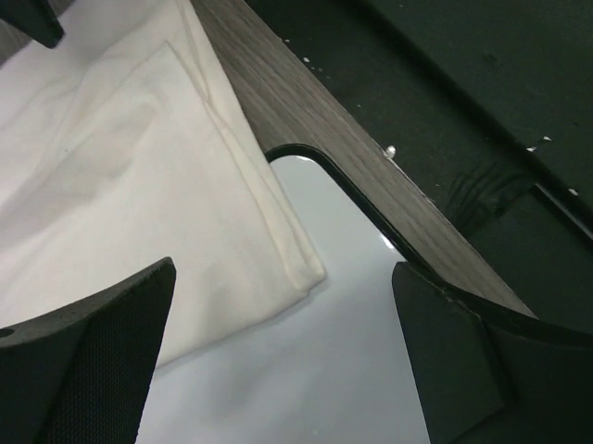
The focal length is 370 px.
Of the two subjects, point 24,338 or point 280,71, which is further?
point 280,71

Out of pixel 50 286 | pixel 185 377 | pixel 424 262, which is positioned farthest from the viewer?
pixel 50 286

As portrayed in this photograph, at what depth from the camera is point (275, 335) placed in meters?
0.170

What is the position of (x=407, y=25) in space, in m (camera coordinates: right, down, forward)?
(0.050, -0.091, 0.164)

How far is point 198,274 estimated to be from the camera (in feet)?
0.602

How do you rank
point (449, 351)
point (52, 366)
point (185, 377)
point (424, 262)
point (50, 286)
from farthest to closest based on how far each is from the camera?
point (50, 286)
point (185, 377)
point (424, 262)
point (449, 351)
point (52, 366)

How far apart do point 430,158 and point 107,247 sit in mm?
176

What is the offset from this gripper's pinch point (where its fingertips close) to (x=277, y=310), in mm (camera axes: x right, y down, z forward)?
(-6, 22, 21)

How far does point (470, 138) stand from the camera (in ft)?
0.511

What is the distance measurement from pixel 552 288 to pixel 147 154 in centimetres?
20.2

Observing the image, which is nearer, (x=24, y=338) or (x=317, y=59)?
(x=24, y=338)

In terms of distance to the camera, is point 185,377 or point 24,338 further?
point 185,377

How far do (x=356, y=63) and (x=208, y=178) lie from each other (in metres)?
0.093

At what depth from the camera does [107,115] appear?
0.205 m

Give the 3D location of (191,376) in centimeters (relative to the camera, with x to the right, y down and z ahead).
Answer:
(-5.3, 7.6, 18.1)

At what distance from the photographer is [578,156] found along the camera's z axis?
139 millimetres

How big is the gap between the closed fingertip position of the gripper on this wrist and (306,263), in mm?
20

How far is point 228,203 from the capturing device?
0.594 feet

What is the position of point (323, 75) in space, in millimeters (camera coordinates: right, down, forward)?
(13, -76, 185)

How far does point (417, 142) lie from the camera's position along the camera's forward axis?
162 millimetres

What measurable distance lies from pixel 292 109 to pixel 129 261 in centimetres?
11.9

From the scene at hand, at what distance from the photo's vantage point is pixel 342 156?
0.170m

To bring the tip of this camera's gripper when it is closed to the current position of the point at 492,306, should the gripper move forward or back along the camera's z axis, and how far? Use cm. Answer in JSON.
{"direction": "back", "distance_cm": 5.2}

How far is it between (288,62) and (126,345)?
0.482ft

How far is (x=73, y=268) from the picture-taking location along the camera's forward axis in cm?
21.0

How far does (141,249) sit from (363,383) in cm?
13.1

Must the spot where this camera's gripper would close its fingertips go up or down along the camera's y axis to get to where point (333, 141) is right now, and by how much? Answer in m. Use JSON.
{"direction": "up", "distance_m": 0.057}
